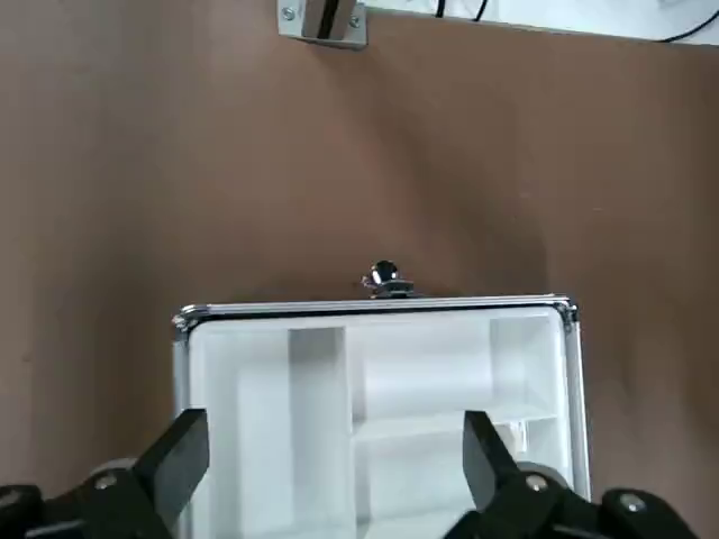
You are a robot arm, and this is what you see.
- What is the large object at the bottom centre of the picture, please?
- An open case with compartments
- How far do I need to slide sideways to line up with the open case at <449, 301>? (in m)
- Around 0.060 m to the right.
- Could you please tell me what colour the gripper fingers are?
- Black
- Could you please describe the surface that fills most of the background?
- It is a plain, smooth brown surface.
